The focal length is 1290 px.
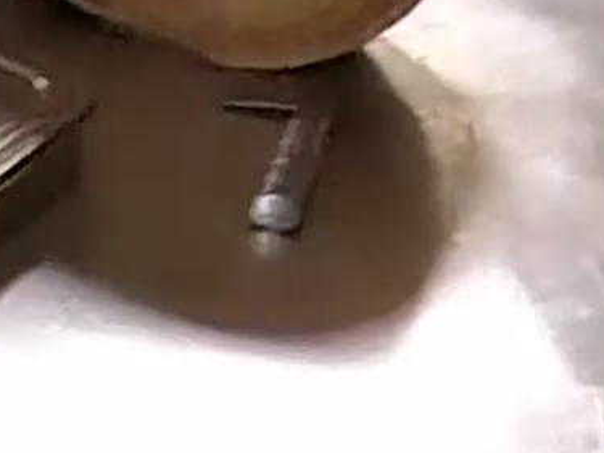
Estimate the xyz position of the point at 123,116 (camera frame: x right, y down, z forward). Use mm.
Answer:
(-124, -76, 886)

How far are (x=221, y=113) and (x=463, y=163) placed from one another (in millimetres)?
170

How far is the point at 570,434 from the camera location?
74.9 centimetres

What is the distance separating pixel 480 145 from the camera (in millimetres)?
897

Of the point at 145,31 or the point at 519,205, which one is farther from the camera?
the point at 145,31

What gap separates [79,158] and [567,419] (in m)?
0.371

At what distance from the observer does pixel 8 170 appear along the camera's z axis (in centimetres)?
77.2

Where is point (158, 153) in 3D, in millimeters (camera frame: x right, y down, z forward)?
(-100, -51, 897)

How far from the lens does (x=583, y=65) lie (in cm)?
101.4

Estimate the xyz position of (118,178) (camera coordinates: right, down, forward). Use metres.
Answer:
(-0.130, -0.034, 0.902)

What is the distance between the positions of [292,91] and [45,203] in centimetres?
19.3

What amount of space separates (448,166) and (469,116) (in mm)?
64

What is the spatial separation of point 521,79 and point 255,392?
13.53 inches

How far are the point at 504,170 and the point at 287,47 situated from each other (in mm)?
171

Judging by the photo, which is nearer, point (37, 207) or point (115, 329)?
point (115, 329)

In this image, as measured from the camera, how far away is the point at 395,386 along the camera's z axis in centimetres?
79.6

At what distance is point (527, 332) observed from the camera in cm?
79.7

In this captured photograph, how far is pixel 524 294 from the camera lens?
0.814m

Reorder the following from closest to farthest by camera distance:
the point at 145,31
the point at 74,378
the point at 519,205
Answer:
the point at 74,378
the point at 519,205
the point at 145,31

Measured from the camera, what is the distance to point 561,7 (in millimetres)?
1041

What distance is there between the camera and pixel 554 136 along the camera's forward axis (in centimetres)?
92.6

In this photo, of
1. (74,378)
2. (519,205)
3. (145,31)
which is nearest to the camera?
(74,378)
